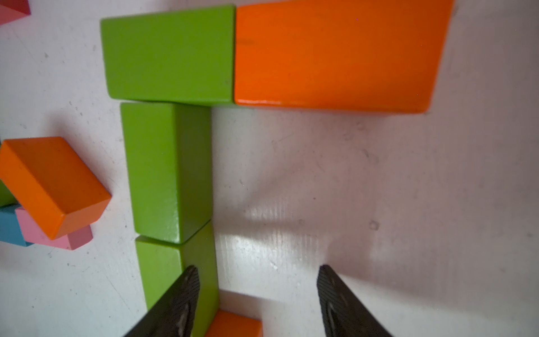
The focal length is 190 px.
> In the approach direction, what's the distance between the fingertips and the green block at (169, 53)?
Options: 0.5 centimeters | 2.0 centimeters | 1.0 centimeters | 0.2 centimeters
2.0 centimeters
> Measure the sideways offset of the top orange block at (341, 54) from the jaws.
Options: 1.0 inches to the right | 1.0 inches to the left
1.0 inches to the right
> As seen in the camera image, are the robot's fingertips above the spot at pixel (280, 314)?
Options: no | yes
yes
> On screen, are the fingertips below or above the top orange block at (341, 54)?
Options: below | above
below
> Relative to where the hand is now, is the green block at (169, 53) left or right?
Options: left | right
left
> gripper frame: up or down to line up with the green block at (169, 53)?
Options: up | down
up
